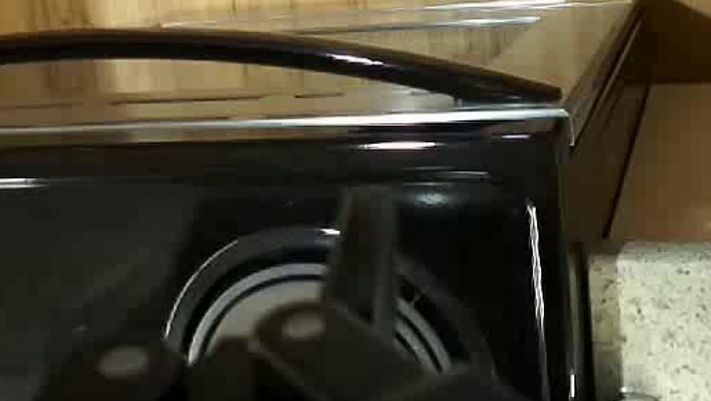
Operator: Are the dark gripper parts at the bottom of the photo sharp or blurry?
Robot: Blurry
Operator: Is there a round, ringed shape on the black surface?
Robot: Yes, there is.
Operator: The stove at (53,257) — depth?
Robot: 690 mm
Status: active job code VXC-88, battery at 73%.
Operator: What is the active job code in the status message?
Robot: VXC-88
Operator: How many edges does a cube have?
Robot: A cube has 12 edges.
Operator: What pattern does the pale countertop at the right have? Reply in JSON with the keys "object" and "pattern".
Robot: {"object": "countertop", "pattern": "speckled"}
